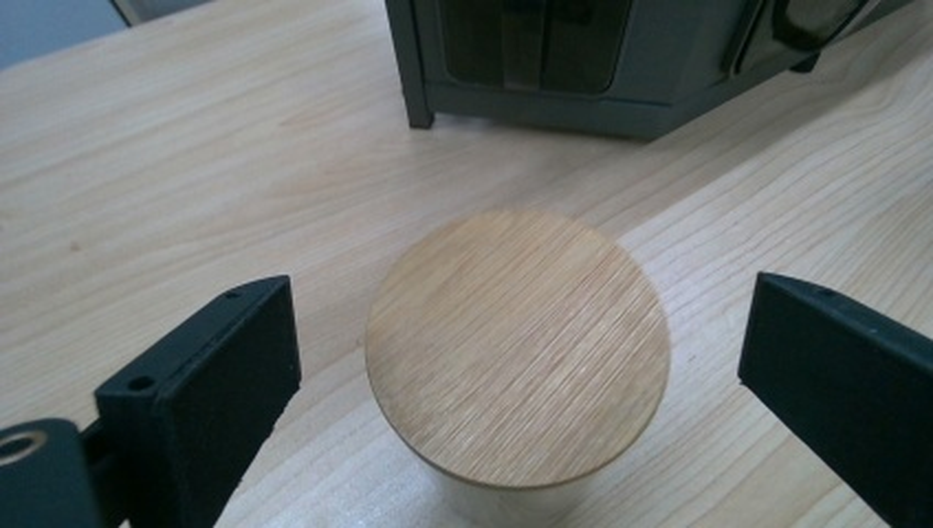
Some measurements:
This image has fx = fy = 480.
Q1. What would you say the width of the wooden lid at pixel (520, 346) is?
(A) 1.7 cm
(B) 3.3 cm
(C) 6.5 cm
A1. C

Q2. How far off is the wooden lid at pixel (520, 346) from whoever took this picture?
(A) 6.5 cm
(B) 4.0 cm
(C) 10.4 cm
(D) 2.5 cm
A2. C

